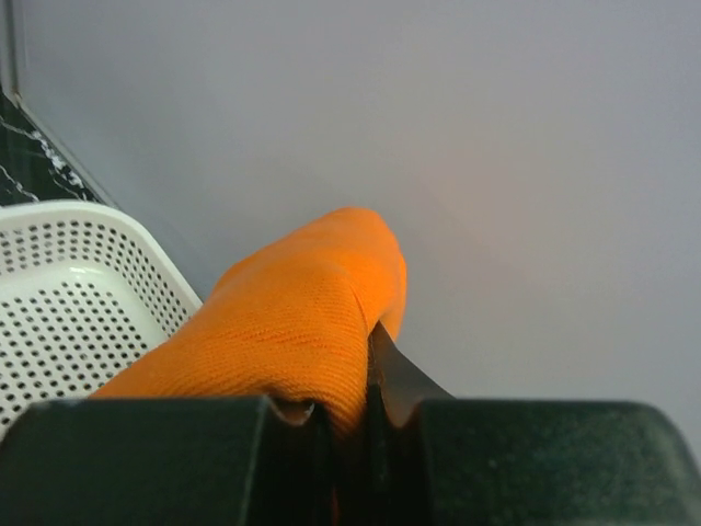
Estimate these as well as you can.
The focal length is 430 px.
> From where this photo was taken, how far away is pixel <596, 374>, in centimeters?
Around 32.3cm.
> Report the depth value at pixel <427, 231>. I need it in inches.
Around 13.7in.
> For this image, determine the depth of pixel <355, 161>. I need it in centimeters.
Around 35.5cm.
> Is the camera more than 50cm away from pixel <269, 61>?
No.
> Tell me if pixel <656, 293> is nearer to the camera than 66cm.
Yes.
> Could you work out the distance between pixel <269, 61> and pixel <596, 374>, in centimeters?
Around 36.0cm.
